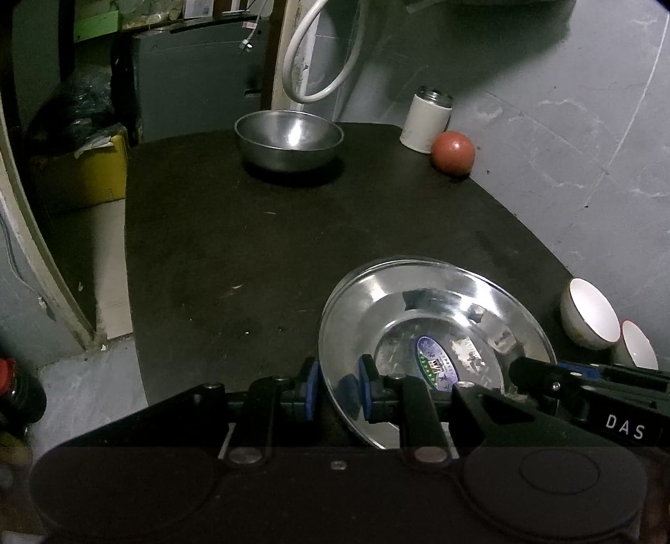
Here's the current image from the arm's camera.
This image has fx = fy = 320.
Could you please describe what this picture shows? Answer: A black gripper reaches over a dark tabletop that holds shiny metal dishes, a white canister, a reddish round object and two small bowls beside a grey wall.
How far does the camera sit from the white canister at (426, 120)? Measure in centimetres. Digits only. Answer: 44.9
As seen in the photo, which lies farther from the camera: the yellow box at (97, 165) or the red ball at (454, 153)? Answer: yellow box
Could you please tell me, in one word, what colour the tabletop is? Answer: Black
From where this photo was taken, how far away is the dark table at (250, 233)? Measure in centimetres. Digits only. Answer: 27.4
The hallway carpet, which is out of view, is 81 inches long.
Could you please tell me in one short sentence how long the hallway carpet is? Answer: The hallway carpet is 81 inches long.
